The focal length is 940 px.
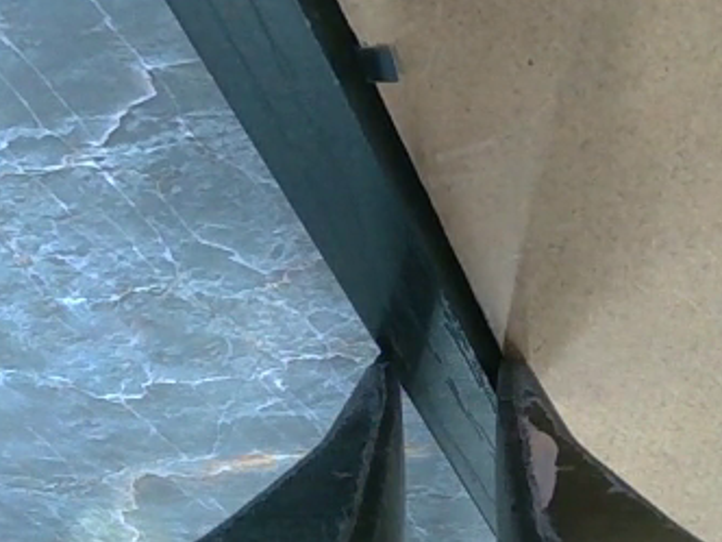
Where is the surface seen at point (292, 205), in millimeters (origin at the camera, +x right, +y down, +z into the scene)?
(-10, -10, 141)

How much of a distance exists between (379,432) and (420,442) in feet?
0.27

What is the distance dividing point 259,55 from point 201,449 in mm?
114

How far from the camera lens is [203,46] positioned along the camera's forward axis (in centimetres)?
12.2

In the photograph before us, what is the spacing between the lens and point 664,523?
0.08m

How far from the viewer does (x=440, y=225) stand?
140 mm

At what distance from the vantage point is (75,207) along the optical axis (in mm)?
156

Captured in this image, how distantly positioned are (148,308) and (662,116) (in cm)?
9.9

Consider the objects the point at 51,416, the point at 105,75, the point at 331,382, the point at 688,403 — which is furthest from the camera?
the point at 51,416

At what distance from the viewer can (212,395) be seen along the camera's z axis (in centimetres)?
19.2

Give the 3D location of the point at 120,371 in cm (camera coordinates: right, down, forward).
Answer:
(-4.7, 2.0, 19.3)

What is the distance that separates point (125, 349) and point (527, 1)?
0.11 meters

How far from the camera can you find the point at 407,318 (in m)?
0.15

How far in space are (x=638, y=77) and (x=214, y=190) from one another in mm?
66

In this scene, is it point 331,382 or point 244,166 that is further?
point 331,382

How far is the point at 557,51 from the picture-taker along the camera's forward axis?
0.11m

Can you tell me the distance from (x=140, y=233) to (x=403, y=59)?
61mm

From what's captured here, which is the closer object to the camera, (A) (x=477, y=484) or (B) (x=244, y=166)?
(B) (x=244, y=166)

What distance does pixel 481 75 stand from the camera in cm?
11.7

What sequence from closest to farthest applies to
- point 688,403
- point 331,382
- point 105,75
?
point 105,75
point 688,403
point 331,382

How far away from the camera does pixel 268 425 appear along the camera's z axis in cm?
19.7

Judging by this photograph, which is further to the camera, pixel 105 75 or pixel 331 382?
pixel 331 382

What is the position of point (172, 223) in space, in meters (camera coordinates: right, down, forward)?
(-0.029, -0.008, 0.154)
